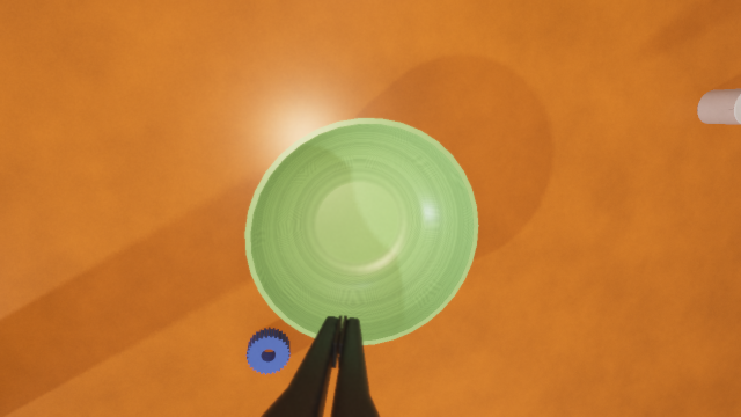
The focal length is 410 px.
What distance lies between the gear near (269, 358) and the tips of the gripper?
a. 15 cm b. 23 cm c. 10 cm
a. 15 cm
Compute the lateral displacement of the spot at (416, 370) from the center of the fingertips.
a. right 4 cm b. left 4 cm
a. right 4 cm
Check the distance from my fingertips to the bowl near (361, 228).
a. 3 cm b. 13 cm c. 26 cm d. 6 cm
b. 13 cm
